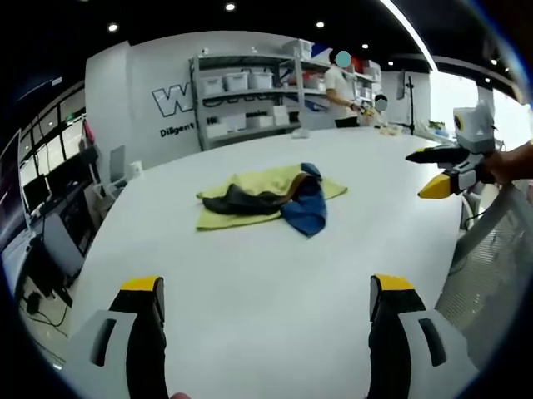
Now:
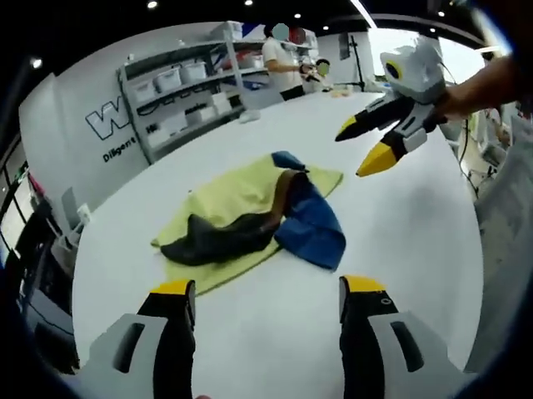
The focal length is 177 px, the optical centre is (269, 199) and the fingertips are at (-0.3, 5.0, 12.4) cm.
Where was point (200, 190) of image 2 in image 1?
[242, 174]
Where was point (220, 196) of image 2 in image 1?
[255, 179]
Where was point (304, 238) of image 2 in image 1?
[298, 215]
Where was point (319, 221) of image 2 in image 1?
[313, 209]
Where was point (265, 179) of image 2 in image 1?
[288, 175]
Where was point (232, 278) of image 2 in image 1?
[245, 225]
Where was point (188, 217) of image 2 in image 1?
[229, 185]
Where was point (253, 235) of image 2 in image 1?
[268, 204]
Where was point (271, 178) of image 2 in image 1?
[291, 175]
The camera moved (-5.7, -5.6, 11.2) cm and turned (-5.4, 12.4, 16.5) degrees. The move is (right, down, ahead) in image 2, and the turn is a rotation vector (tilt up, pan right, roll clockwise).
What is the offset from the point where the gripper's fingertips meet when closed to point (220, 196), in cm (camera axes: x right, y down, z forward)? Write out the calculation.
Match in image 1: (255, 179)
Lens distortion: small
With the camera's turn undone = (255, 179) rotated by (5.4, -12.4, -16.5) degrees = (207, 172)
Disparity in y = 172 - 196 = -24 px
Pixels from centre = 172 - 199 = -27 px
Depth = (focal length * move down - pixels from centre * move ahead) / disparity = (177 * (-5.6) - (-27) * 11.2) / (-24) = (-991.2 - (-302.4)) / (-24) = -688.8 / (-24) = 28.7 cm
Right of the camera ~ -8.2 cm
Down from the camera ~ -0.4 cm
Offset = (right, down, depth) - fingertips = (-8.2, -0.4, 28.7) - (-0.3, 5.0, 12.4) = (-7.9, -5.4, 16.3) cm
Between the fingers? no
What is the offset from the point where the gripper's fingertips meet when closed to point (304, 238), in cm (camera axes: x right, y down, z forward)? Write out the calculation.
Match in image 1: (298, 215)
Lens distortion: small
With the camera's turn undone = (298, 215) rotated by (5.4, -12.4, -16.5) degrees = (261, 195)
Disparity in x = 261 - 304 = -43 px
Pixels from centre = 261 - 269 = -8 px
Depth = (focal length * move right - pixels from centre * move ahead) / disparity = (177 * (-5.7) - (-8) * 11.2) / (-43) = (-1008.9 - (-89.6)) / (-43) = -919.3 / (-43) = 21.4 cm
Right of the camera ~ 4.3 cm
Down from the camera ~ 5.0 cm
Offset = (right, down, depth) - fingertips = (4.3, 5.0, 21.4) - (-0.3, 5.0, 12.4) = (4.6, 0.0, 9.0) cm
Between the fingers? no
